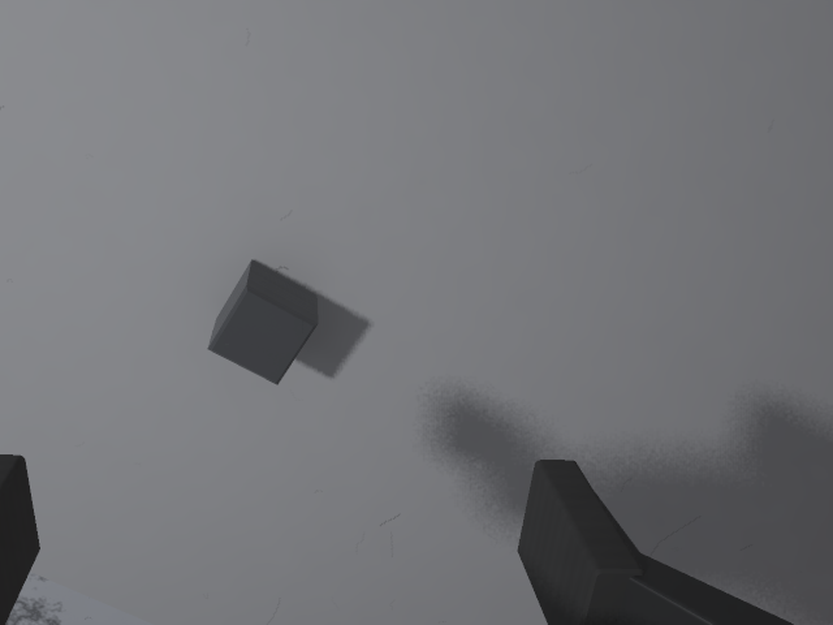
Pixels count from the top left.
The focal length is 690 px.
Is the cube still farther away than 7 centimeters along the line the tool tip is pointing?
Yes.
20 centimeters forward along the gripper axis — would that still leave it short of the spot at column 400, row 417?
No.
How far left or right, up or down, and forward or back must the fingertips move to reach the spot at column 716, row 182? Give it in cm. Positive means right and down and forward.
[+15.6, -3.1, +13.3]
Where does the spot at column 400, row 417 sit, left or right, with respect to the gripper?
right
